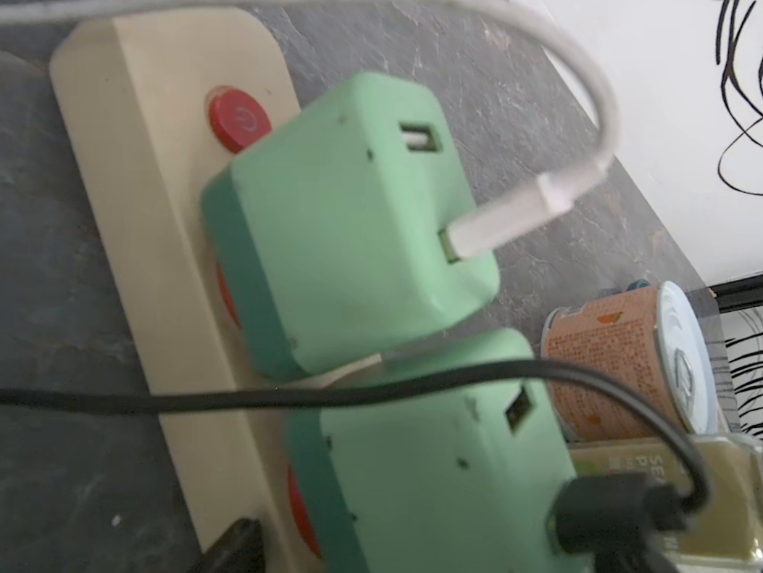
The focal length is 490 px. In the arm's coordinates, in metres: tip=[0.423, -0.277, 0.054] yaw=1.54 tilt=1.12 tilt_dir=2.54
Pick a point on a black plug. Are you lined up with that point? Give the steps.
Black plug: at (613, 510)
Where the gripper would land if lowered vertically: (431, 533)
Gap right in the picture ≈ -0.002 m
Gap up in the picture ≈ 0.005 m
Picture right, in the arm's axes = (cos(yaw), sin(yaw)) = (cos(1.54), sin(1.54)) = (0.031, 1.000)
Picture up, in the arm's axes = (-sin(yaw), cos(yaw)) = (-1.000, 0.031)
Move = gap right × picture right + gap up × picture up = -0.002 × (0.031, 1.000) + 0.005 × (-1.000, 0.031) = (-0.005, -0.002) m
New position = tip + move = (0.423, -0.277) + (-0.005, -0.002) = (0.418, -0.279) m
Length of the move = √((-0.005)² + (-0.002)²) = 0.005 m
Lined up (within 0.02 m)? 0.005 < 0.02, so yes
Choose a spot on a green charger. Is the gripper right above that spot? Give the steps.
Green charger: at (418, 496)
Where the gripper would land if lowered vertically: (431, 533)
Gap right in the picture ≈ -0.018 m
Gap up in the picture ≈ 0.007 m
Picture right, in the arm's axes = (cos(yaw), sin(yaw)) = (cos(1.54), sin(1.54)) = (0.031, 1.000)
Picture up, in the arm's axes = (-sin(yaw), cos(yaw)) = (-1.000, 0.031)
Move = gap right × picture right + gap up × picture up = -0.018 × (0.031, 1.000) + 0.007 × (-1.000, 0.031) = (-0.008, -0.018) m
New position = tip + move = (0.423, -0.277) + (-0.008, -0.018) = (0.415, -0.295) m
Length of the move = √((-0.008)² + (-0.018)²) = 0.01970 m
Lined up (within 0.02 m)? 0.01970 < 0.02, so yes
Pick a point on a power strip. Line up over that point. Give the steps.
Power strip: at (146, 118)
Where the gripper would land if lowered vertically: (431, 533)
Gap right in the picture ≈ -0.058 m
Gap up in the picture ≈ 0.070 m
Picture right, in the arm's axes = (cos(yaw), sin(yaw)) = (cos(1.54), sin(1.54)) = (0.031, 1.000)
Picture up, in the arm's axes = (-sin(yaw), cos(yaw)) = (-1.000, 0.031)
Move = gap right × picture right + gap up × picture up = -0.058 × (0.031, 1.000) + 0.070 × (-1.000, 0.031) = (-0.072, -0.056) m
New position = tip + move = (0.423, -0.277) + (-0.072, -0.056) = (0.351, -0.333) m
Length of the move = √((-0.072)² + (-0.056)²) = 0.091 m
Lined up already (within 0.02 m)? 0.091 ≥ 0.02, so no
